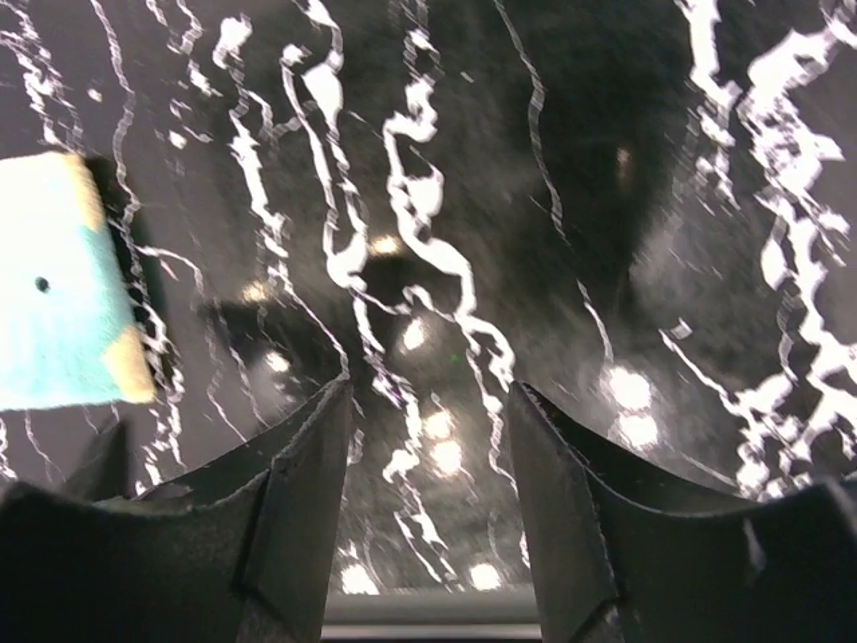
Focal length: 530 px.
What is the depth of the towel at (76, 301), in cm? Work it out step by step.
Real size ≈ 12.7 cm
Endpoints: (76, 156), (76, 403)
Apparent size = 403 − 156 = 247 px
Depth = focal length × real size ÷ apparent size = 530 × 12.7 ÷ 247 = 27.3 cm
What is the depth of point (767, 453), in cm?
21.5
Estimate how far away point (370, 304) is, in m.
0.244
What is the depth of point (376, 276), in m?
0.239
